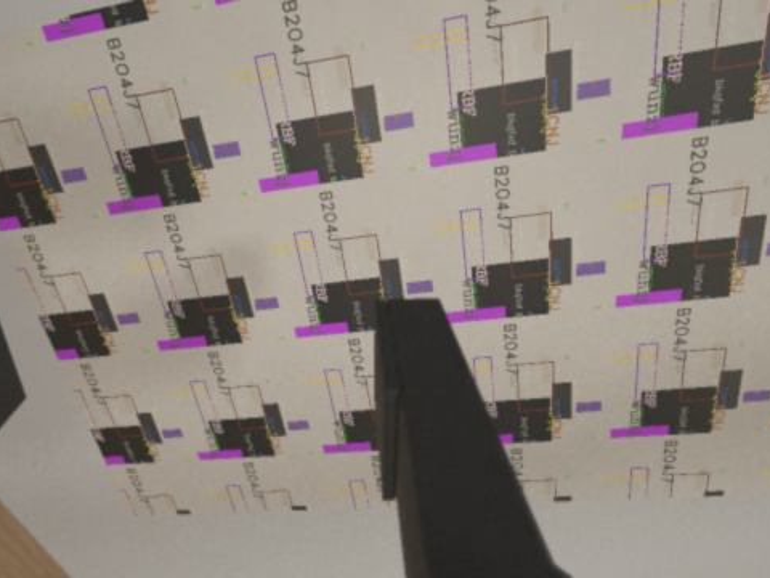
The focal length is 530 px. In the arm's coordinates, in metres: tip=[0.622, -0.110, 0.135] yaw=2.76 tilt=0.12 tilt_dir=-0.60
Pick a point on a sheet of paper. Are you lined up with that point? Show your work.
Sheet of paper: at (453, 169)
Where the gripper would land: (295, 206)
Offset right in the picture ≈ 0.052 m
Offset up in the picture ≈ 0.013 m
Picture right, in the arm's axes = (cos(yaw), sin(yaw)) = (cos(2.76), sin(2.76)) = (-0.928, 0.372)
Picture up, in the arm's axes = (-sin(yaw), cos(yaw)) = (-0.372, -0.928)
Move = offset right * picture right + offset up * picture up = 0.052 * (-0.928, 0.372) + 0.013 * (-0.372, -0.928) = (-0.053, 0.007) m
New position = tip + move = (0.622, -0.110) + (-0.053, 0.007) = (0.569, -0.103) m
Length of the move = sqrt((-0.053)^2 + 0.007^2) = 0.053 m
Lined up (within 0.02 m)? 0.053 >= 0.02, so no
